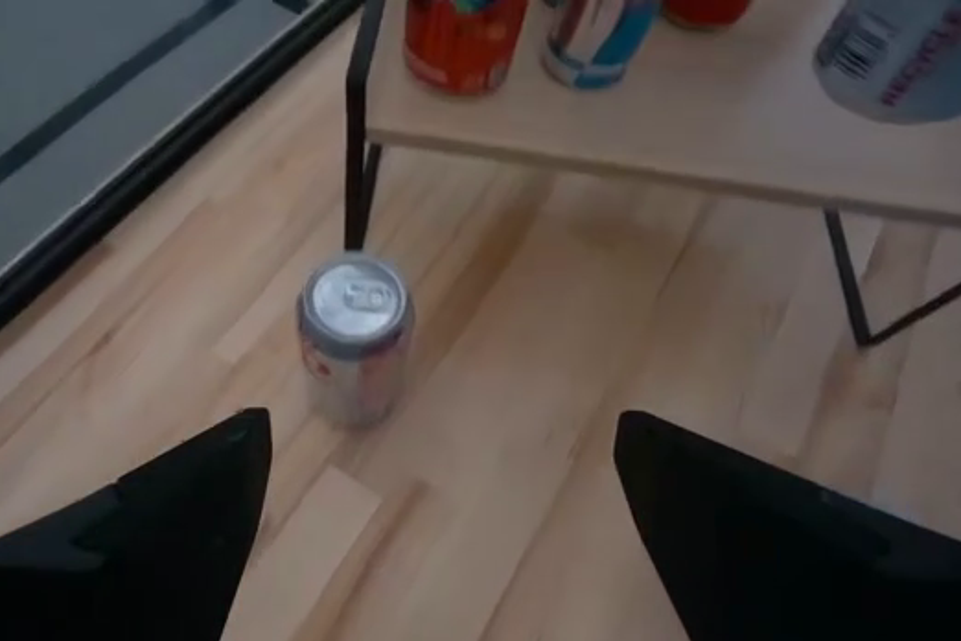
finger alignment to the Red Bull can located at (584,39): right 9.5 cm, up 9.9 cm
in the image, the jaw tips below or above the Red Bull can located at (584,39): below
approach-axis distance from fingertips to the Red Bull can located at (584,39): 27.0 cm
